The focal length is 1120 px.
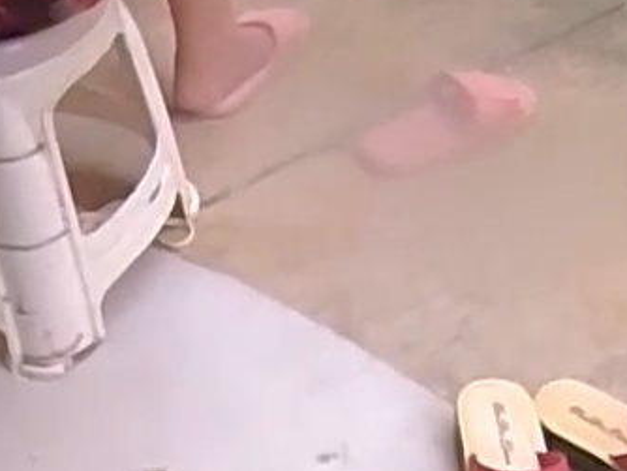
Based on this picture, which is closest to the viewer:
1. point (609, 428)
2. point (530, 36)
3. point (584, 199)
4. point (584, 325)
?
point (609, 428)

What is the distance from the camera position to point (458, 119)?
51.81 inches

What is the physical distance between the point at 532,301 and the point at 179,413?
0.350m

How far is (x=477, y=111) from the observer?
52.13 inches

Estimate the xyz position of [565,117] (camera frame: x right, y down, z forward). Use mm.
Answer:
(290, -137, 1321)

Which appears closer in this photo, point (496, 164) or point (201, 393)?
point (201, 393)

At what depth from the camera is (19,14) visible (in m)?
0.821

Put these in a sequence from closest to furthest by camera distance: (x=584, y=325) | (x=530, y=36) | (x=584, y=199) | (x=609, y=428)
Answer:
(x=609, y=428) < (x=584, y=325) < (x=584, y=199) < (x=530, y=36)

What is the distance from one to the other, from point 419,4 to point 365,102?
0.729 ft

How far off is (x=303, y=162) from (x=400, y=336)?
308 mm

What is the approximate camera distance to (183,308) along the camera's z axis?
1042mm

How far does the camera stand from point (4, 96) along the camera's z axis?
86.3 cm

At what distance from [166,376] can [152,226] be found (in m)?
0.152

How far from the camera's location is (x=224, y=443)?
0.931 m

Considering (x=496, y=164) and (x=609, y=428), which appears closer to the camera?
(x=609, y=428)

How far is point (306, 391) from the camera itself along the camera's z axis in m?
0.961

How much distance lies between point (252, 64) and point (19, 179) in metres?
0.511

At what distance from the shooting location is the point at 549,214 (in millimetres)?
1166

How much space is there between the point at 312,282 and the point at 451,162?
0.261 metres

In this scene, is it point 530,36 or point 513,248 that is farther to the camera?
point 530,36

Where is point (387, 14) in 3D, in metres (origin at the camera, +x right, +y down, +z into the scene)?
(0.097, -0.292, 1.489)

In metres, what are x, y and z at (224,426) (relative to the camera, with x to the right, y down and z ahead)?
(-0.075, 0.160, 0.943)

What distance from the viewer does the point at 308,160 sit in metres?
1.271
